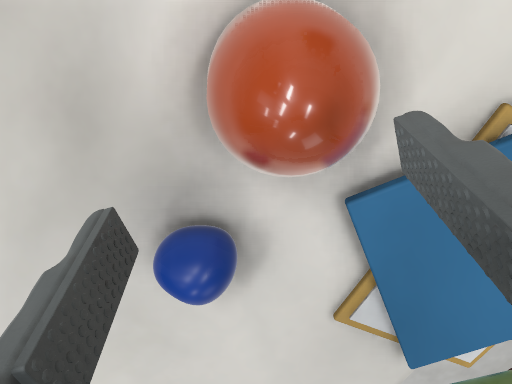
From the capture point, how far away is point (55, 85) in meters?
0.256

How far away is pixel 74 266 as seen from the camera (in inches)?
4.64

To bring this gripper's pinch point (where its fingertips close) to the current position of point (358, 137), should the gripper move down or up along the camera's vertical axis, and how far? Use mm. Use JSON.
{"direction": "up", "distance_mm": 28}

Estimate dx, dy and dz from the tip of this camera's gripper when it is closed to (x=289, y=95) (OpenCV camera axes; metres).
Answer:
(0.015, -0.043, 0.034)

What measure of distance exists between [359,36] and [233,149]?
8.8 cm

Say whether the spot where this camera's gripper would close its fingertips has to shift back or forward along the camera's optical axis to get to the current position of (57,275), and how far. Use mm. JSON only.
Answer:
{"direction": "back", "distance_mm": 32}

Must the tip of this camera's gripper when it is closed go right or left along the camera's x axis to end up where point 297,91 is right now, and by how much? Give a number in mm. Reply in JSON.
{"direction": "right", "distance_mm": 19}

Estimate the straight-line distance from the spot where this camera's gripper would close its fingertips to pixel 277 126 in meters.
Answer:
0.050

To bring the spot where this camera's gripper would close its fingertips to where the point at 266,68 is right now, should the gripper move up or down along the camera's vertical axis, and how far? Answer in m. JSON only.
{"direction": "up", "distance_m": 0.056}

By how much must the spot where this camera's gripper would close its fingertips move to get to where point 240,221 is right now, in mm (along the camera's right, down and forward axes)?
(-12, 24, 164)

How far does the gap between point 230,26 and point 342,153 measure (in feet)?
0.309

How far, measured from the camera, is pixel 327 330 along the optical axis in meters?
0.371

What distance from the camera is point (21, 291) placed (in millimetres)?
336

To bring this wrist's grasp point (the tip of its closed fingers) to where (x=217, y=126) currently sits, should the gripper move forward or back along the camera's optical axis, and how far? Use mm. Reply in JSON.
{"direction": "forward", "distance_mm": 73}

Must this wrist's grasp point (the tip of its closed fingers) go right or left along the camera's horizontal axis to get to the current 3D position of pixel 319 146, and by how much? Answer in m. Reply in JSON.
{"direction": "right", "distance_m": 0.031}

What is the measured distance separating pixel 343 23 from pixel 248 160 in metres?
0.085

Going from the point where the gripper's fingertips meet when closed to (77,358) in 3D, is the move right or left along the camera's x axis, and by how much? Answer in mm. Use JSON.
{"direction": "left", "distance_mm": 47}

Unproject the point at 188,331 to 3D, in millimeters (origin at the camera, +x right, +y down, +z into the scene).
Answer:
(-62, 129, 366)

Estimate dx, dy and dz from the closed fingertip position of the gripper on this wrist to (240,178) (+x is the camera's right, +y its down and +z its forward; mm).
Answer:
(-12, -9, 146)

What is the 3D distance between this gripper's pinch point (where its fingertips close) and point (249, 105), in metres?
0.059
